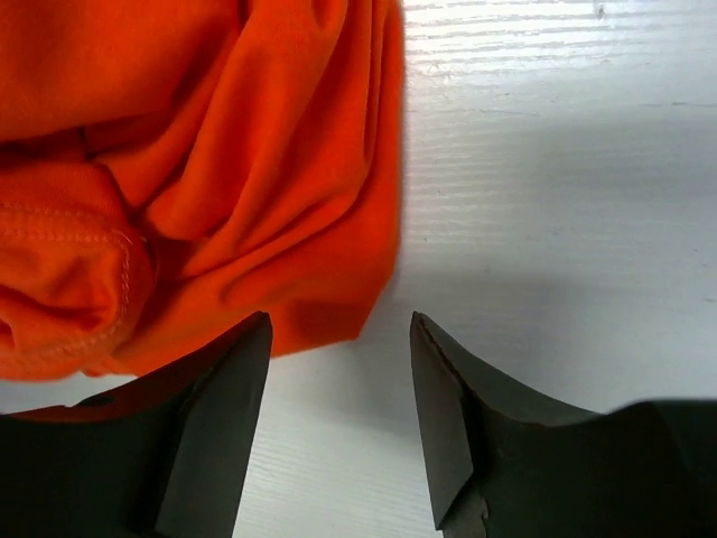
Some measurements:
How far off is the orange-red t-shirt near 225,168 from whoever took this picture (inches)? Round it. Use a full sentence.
Looking through the camera, the orange-red t-shirt near 225,168 is about 5 in away.
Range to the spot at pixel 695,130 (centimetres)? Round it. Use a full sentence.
From the viewpoint of this photo, the spot at pixel 695,130 is 12 cm away.
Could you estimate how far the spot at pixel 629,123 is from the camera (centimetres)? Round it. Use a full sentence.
In this image, the depth of the spot at pixel 629,123 is roughly 12 cm.
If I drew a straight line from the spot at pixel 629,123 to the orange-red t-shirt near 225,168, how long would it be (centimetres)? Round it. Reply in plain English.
Straight-line distance, the spot at pixel 629,123 to the orange-red t-shirt near 225,168: 12 cm.
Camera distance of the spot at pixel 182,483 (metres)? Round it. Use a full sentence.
From where the picture was taken, the spot at pixel 182,483 is about 0.07 m away.
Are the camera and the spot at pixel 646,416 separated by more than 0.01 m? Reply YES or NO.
YES.
